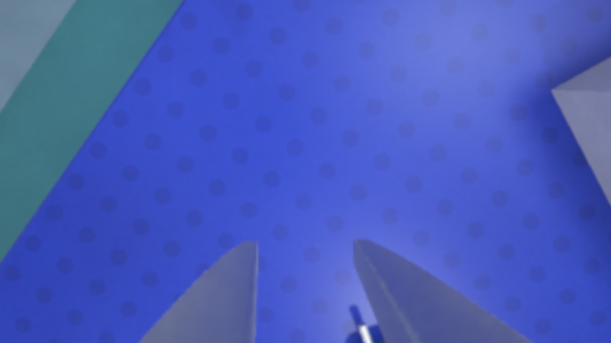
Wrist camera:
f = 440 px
Operator: How far in front of the end effector tip, along its axis, is the surface at (602,87) (metres)? Number only.
Robot: 0.063
Operator: Work out how much the end effector should move sideways and vertically to point at the surface at (602,87). [metres] Number only. Count right and down as positive.
Robot: 0.126, -0.044
Operator: What about the surface at (516,239), within 0.2 metres of the jaw tips? True or false?
Robot: true
